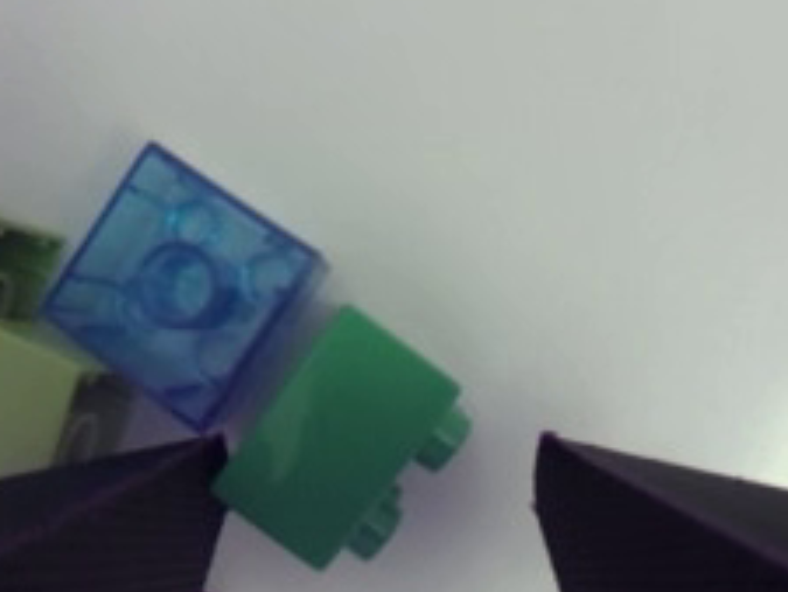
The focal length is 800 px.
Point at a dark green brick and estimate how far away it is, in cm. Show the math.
Location: (348, 436)
Opposite edges: (273, 540), (414, 352)
Size in pixels = sqrt((414 - 273)^2 + (540 - 352)^2) = 235 px
Physical size: about 3.3 cm
Depth = focal length * physical size / size in pixels = 800 * 3.3 / 235 = 11.2 cm
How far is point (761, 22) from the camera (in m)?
0.138
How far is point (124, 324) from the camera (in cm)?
11.3
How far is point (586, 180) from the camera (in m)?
0.135
